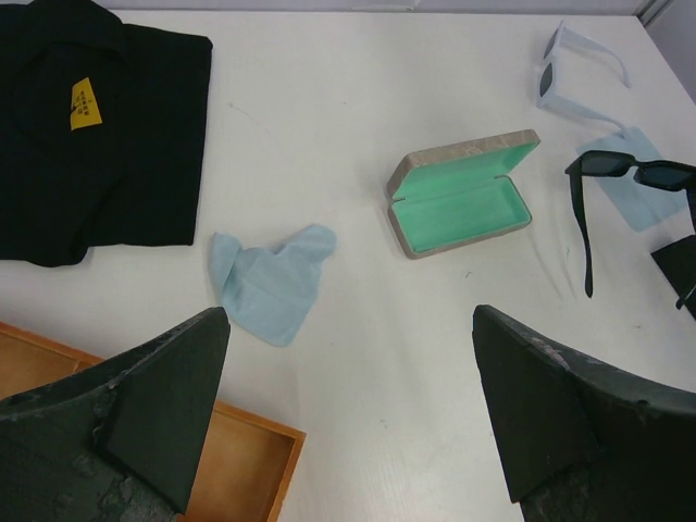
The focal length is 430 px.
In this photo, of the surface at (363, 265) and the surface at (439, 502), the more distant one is the surface at (363, 265).
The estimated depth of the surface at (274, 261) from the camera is 38.3 centimetres.
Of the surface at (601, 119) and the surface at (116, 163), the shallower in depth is the surface at (116, 163).
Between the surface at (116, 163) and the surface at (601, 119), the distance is 59.7 centimetres.
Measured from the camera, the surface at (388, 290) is 42.4 centimetres away.
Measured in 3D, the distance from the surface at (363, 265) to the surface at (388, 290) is 3.5 centimetres.
